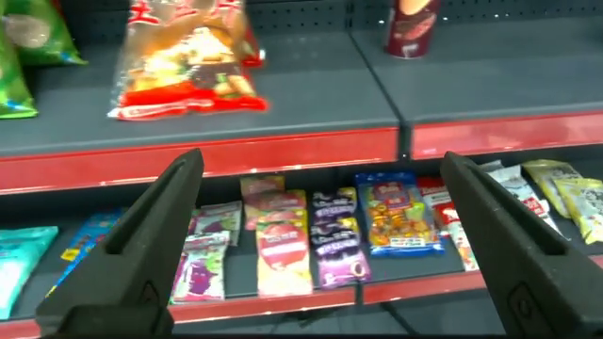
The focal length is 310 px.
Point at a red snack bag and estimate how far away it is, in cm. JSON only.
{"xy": [184, 61], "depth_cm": 35.4}
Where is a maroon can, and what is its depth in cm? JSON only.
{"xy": [413, 27], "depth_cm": 44.1}
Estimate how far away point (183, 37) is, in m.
0.354
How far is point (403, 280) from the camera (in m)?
0.643
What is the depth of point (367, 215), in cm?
71.7
